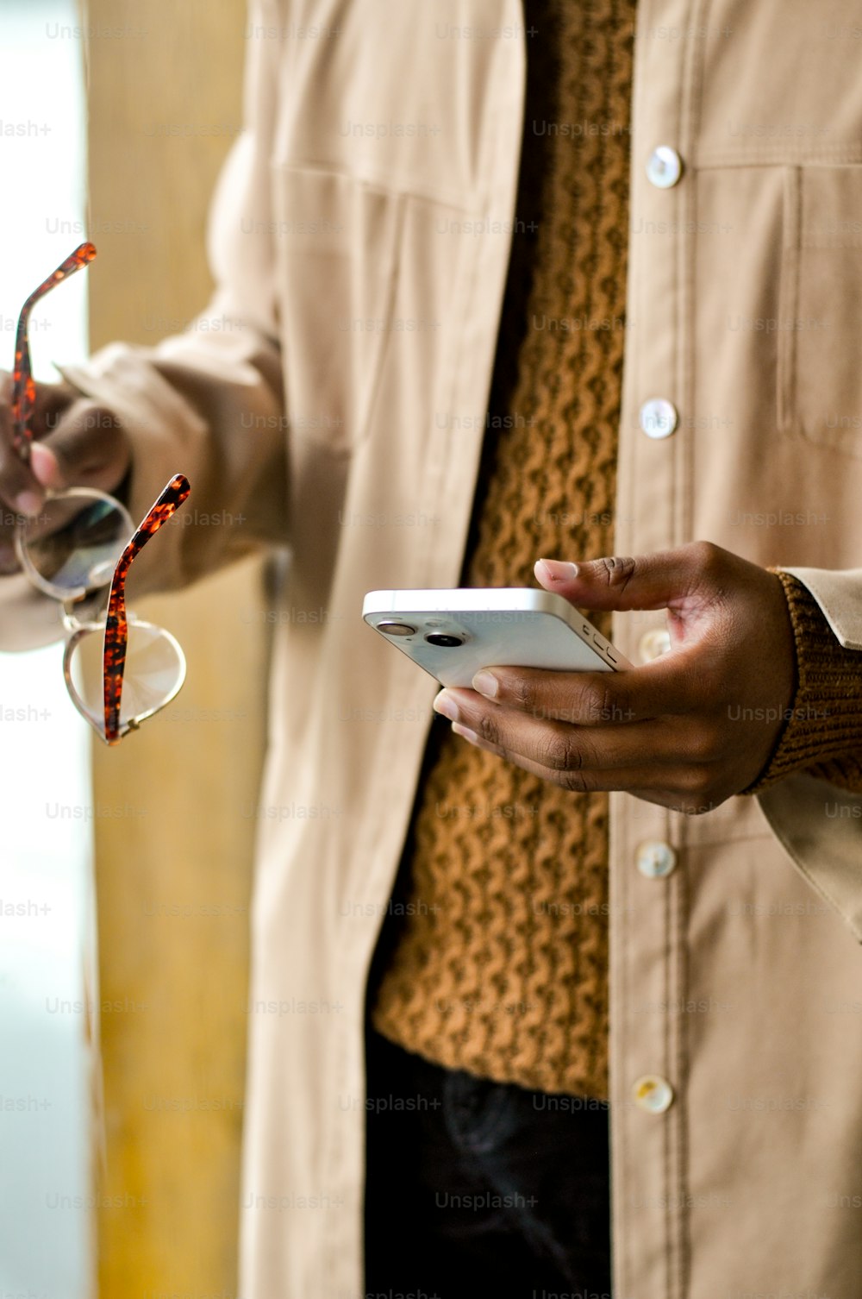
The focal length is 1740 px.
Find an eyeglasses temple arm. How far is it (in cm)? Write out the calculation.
Location: (118, 602)
Edge pixels: (108, 742), (178, 474)
Span in pixels = sqrt((178 - 108)**2 + (742 - 474)**2) = 277 px
Physical span ~ 11.3 cm
Depth = focal length * physical span / span in pixels = 1740 * 11.3 / 277 = 71.0 cm
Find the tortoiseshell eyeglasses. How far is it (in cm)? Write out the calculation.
Location: (94, 562)
Edge pixels: (31, 294), (128, 731)
Span in pixels = sqrt((128 - 31)**2 + (731 - 294)**2) = 448 px
Physical span ~ 20.2 cm
Depth = focal length * physical span / span in pixels = 1740 * 20.2 / 448 = 78.5 cm
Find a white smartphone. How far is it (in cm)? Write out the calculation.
Location: (490, 631)
Edge pixels: (362, 616), (627, 660)
Span in pixels = sqrt((627 - 362)**2 + (660 - 616)**2) = 269 px
Physical span ~ 10.4 cm
Depth = focal length * physical span / span in pixels = 1740 * 10.4 / 269 = 67.3 cm
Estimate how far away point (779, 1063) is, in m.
0.88
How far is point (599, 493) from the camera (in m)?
0.89
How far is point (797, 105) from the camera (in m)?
0.85
